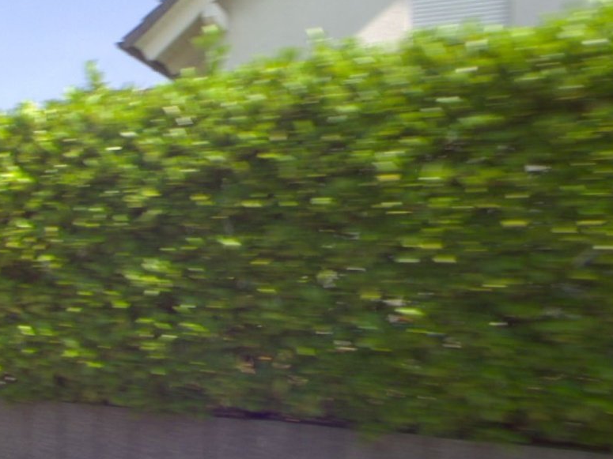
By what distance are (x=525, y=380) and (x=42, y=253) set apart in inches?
110

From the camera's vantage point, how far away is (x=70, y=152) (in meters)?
4.59

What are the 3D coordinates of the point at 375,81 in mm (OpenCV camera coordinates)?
(336, -740, 4205)

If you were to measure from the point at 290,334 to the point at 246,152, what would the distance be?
1011 millimetres

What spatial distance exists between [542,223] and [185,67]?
2.15m

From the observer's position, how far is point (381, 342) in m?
4.14

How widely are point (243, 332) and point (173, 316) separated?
0.76 m

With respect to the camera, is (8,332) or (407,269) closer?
(407,269)

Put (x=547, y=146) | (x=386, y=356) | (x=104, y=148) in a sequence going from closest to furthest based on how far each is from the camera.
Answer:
(x=547, y=146)
(x=386, y=356)
(x=104, y=148)

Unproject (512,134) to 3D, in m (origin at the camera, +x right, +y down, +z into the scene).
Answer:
(0.96, -0.44, 3.98)

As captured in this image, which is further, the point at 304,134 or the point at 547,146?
the point at 304,134

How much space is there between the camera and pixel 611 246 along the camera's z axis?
3824mm

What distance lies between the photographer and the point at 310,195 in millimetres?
4205

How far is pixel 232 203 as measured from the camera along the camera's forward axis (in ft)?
14.3

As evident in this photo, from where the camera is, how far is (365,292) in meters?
4.22

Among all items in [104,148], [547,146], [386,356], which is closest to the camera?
[547,146]

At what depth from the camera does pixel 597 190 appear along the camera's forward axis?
12.8 feet

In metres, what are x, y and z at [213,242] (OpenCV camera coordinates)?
(-0.54, 0.07, 4.40)

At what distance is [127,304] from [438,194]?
186 cm

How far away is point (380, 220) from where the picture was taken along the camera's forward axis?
4.14 metres

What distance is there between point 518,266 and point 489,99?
79 centimetres

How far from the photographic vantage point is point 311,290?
4282 millimetres

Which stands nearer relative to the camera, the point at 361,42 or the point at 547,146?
the point at 547,146
